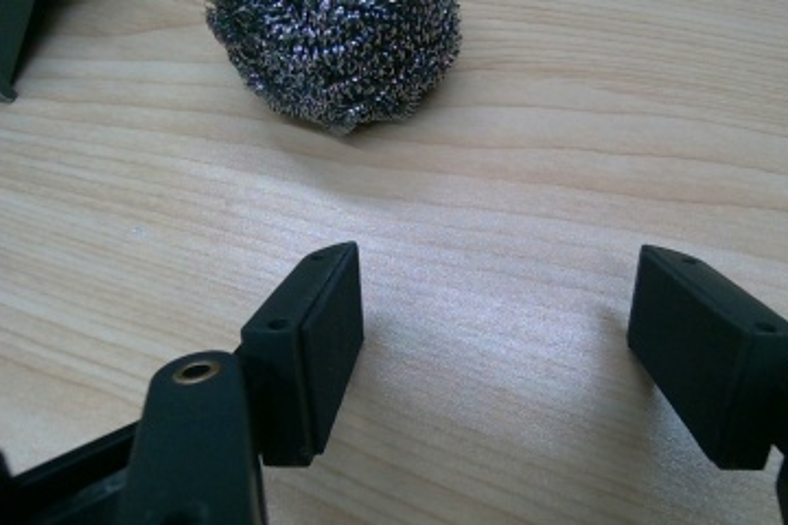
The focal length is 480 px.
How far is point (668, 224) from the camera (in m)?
0.125
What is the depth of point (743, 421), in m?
0.067
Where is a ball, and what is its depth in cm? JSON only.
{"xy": [333, 55], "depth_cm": 11.2}
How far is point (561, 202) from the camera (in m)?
0.127
